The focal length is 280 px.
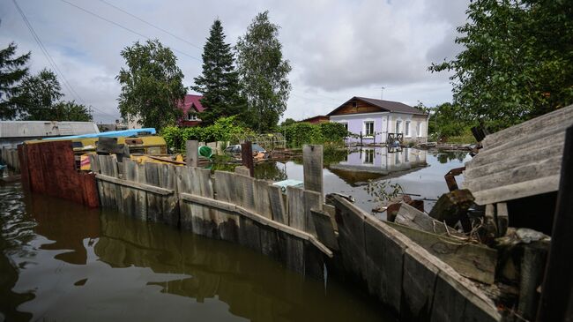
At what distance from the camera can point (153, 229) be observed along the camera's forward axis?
19.5ft

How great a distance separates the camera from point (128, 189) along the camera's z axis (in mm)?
6711

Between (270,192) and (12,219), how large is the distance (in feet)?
23.9

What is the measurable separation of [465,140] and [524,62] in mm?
30600

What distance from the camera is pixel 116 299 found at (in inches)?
139

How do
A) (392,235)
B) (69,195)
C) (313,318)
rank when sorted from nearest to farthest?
(392,235)
(313,318)
(69,195)

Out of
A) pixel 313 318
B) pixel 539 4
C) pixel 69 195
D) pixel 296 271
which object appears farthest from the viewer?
pixel 69 195

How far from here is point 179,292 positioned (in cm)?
373

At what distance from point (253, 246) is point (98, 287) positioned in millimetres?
2220

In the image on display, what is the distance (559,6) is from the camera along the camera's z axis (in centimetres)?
502

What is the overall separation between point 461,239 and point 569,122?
5.53 ft

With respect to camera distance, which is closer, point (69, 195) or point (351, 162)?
point (69, 195)

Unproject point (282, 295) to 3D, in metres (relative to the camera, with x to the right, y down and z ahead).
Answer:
(-0.05, 1.72, 3.60)

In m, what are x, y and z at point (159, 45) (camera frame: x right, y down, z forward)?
(-12.95, -11.82, 28.64)

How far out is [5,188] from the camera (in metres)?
11.5

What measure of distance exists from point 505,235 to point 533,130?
2.00 m

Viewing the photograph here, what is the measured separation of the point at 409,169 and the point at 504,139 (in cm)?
988

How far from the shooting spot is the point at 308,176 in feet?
12.5

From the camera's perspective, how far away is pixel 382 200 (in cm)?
750

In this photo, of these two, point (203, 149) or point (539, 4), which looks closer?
point (539, 4)

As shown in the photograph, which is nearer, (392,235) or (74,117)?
(392,235)

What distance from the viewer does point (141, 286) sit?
386 centimetres

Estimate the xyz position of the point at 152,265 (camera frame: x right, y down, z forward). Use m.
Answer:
(-2.16, 1.68, 4.53)
